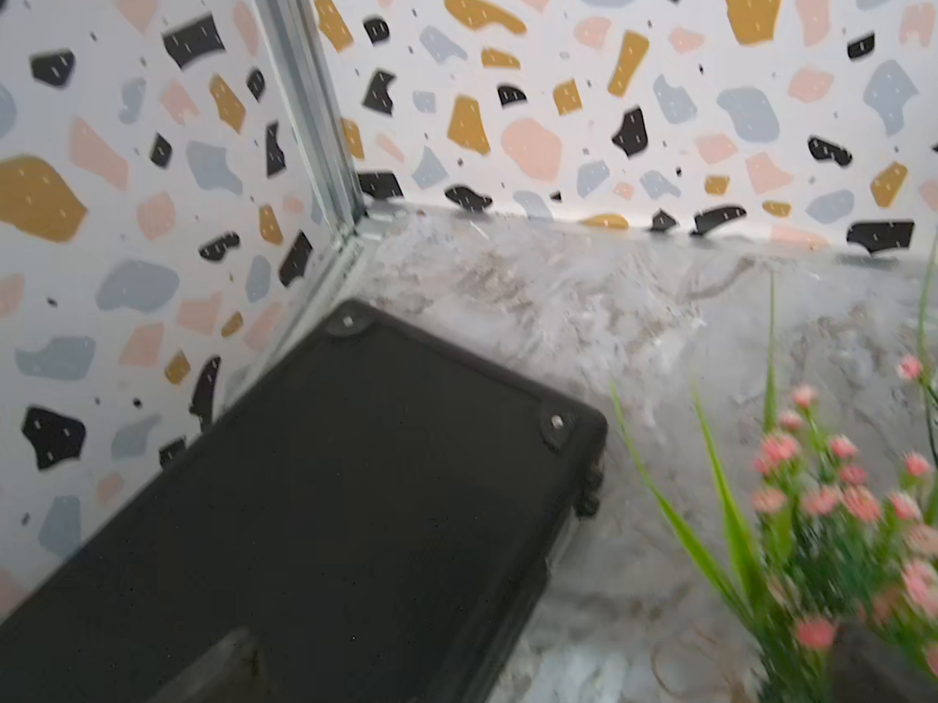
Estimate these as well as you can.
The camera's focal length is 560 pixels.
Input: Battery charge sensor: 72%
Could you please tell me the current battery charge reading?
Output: The battery charge reading is 72%.
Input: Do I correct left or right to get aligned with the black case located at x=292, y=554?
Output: left
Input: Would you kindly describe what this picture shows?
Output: A black case with reinforced corners lies on a marbled surface beside pink flowers with green leaves, in front of white panels patterned with colourful terrazzo-like shapes.
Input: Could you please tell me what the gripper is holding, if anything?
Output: Nothing
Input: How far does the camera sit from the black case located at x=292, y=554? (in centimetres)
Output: 27.2
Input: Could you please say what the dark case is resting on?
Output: The dark case is resting on a grey and white marble-patterned surface.
